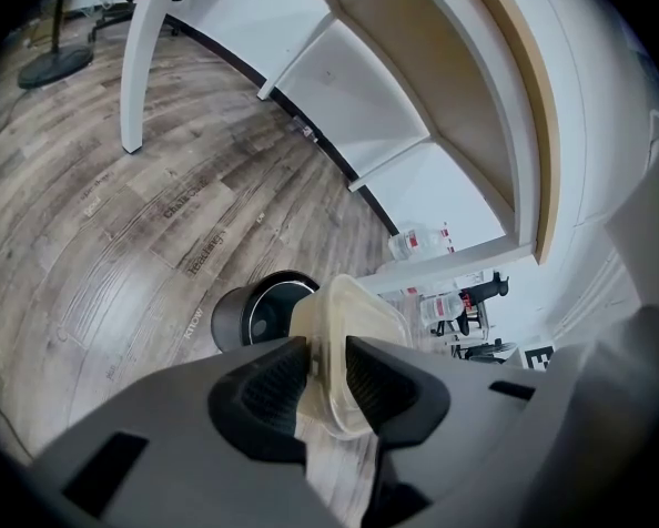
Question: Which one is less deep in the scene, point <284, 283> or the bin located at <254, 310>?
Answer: the bin located at <254, 310>

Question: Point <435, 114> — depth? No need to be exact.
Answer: 65 centimeters

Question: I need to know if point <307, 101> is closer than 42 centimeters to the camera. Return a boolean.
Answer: false

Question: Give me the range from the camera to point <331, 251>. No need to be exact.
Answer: 93 centimeters

